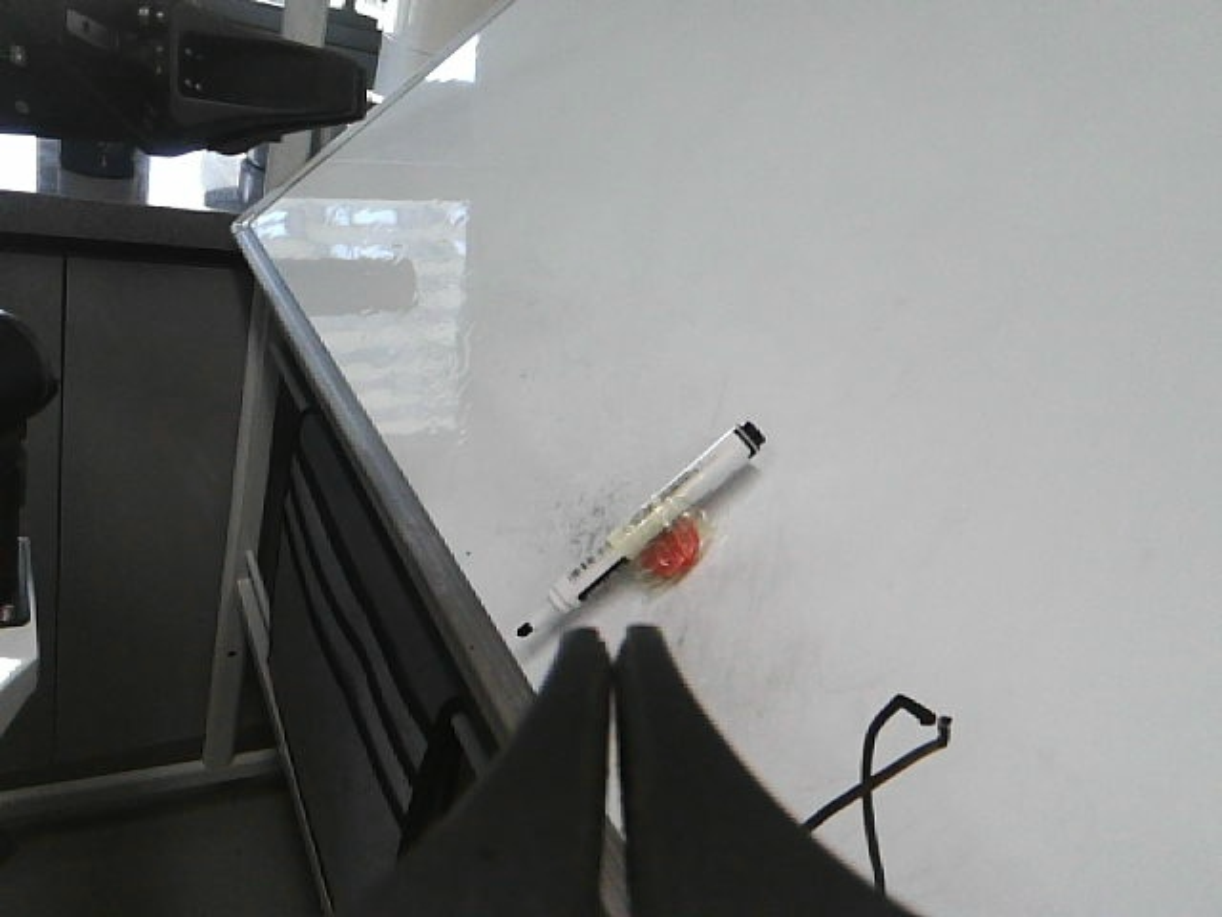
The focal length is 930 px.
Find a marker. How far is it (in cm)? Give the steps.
Location: (739, 444)
Endpoints: (552, 603), (756, 431)
Apparent size = √((756 − 552)² + (603 − 431)²) = 267 px
Real size ≈ 12.2 cm
Distance = focal length × real size / apparent size = 930 × 12.2 / 267 = 42.5 cm
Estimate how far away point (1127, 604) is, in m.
0.308
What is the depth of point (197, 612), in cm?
117.1
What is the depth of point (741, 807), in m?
0.074
